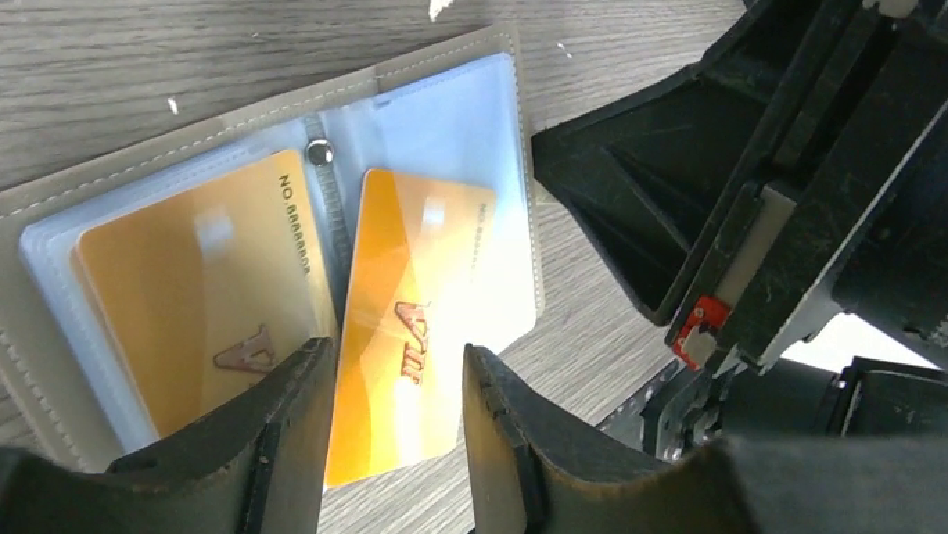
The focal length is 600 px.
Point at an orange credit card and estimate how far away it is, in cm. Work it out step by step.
Pixel: (423, 226)
Edges: (383, 472), (431, 179)
Span in the image = √((431 − 383)² + (472 − 179)²) = 297 px
Physical span ≈ 8.4 cm
Depth = focal length × physical span ÷ span in the image = 600 × 8.4 ÷ 297 = 17.0 cm
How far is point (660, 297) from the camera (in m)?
0.159
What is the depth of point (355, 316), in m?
0.155
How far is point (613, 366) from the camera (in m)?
0.296
